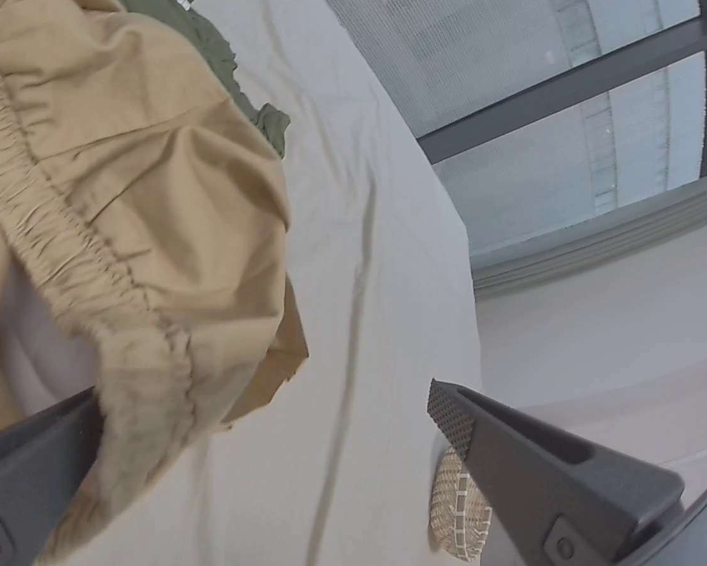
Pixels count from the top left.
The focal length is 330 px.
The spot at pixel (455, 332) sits 0.974 m from the camera.
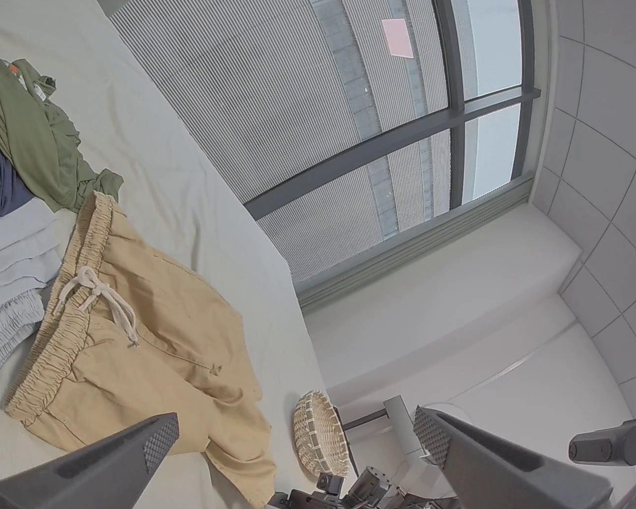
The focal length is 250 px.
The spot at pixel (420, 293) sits 2.168 m from the camera.
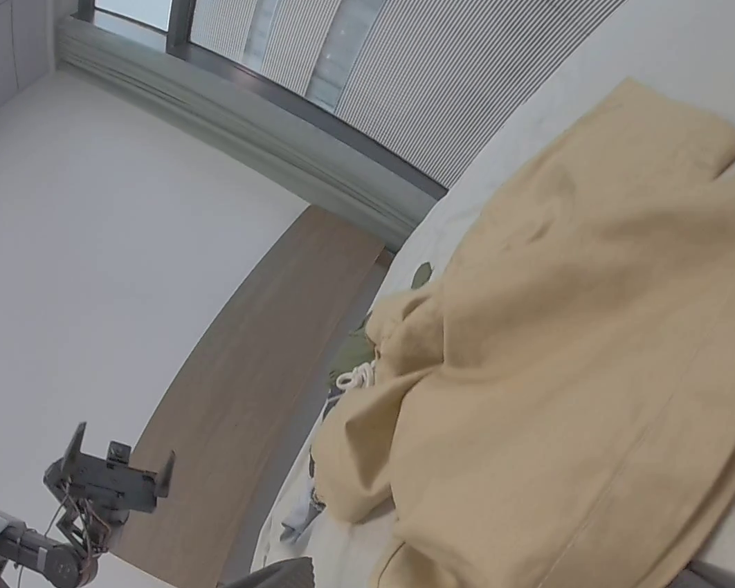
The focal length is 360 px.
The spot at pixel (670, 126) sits 0.156 m from the camera.
